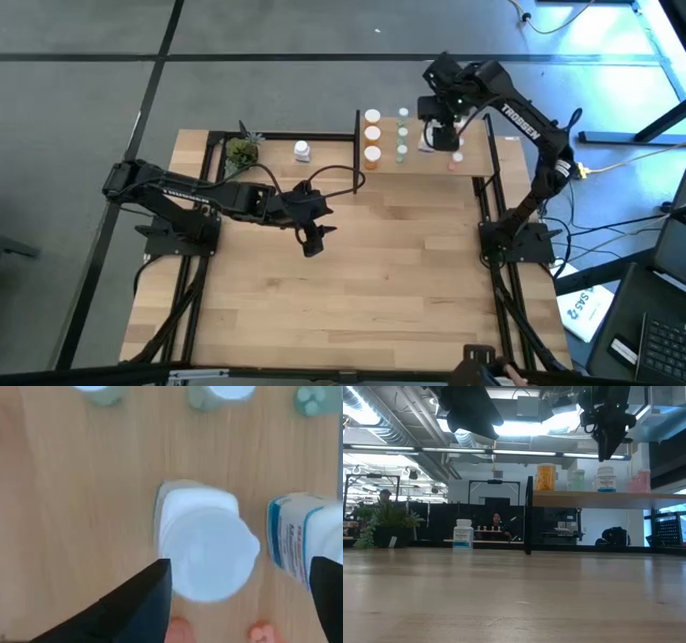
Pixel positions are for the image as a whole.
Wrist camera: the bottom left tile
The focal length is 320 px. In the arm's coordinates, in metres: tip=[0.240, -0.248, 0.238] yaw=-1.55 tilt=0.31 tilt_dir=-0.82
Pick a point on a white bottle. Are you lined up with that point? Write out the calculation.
White bottle: pixel (202, 547)
Where the gripper would land: (228, 565)
Gap right in the picture: about -0.011 m
Gap up in the picture: about 0.008 m
Picture right, in the arm's axes = (cos(yaw), sin(yaw)) = (cos(-1.55), sin(-1.55)) = (0.021, -1.000)
Picture up, in the arm's axes = (-sin(yaw), cos(yaw)) = (1.000, 0.021)
Move = gap right * picture right + gap up * picture up = -0.011 * (0.021, -1.000) + 0.008 * (1.000, 0.021) = (0.008, 0.011) m
Goal = tip + move = (0.240, -0.248) + (0.008, 0.011) = (0.248, -0.237) m
Length of the move = sqrt(0.008^2 + 0.011^2) = 0.014 m
Lined up (within 0.02 m)? 0.014 < 0.02, so yes
